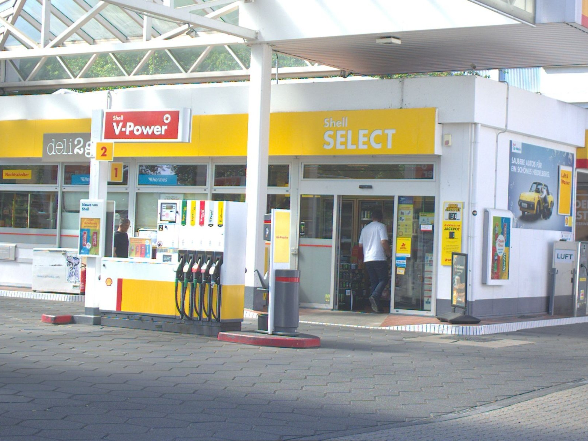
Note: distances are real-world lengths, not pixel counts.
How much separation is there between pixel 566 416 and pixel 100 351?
6079 millimetres

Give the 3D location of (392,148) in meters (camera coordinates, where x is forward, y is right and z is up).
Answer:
(22.30, 1.74, 1.27)

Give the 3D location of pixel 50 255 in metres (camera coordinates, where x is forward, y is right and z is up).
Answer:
(26.02, -5.04, -0.72)

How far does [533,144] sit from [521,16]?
16.2 ft

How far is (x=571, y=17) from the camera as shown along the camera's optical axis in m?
19.8

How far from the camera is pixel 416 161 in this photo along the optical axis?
73.6ft

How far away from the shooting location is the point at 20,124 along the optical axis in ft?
90.1

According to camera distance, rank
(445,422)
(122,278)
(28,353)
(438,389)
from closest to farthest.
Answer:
1. (445,422)
2. (438,389)
3. (28,353)
4. (122,278)

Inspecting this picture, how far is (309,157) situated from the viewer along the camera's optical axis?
23688mm

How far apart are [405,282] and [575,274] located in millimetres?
4504

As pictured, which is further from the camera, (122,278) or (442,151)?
(442,151)

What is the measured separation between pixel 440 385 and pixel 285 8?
35.6 ft

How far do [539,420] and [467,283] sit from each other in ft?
33.1

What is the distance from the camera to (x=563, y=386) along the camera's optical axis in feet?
46.3

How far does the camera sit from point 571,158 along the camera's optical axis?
25304 millimetres

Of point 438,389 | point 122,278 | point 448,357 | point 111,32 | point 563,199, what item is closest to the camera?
point 438,389

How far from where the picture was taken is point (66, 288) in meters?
25.8

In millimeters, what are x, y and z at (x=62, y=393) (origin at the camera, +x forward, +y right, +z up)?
(11342, -2083, -1545)

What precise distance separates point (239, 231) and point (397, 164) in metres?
5.45

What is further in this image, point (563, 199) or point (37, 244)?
point (37, 244)

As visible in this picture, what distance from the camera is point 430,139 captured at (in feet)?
71.9

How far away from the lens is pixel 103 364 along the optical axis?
45.3 feet

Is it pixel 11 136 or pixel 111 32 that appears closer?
pixel 11 136
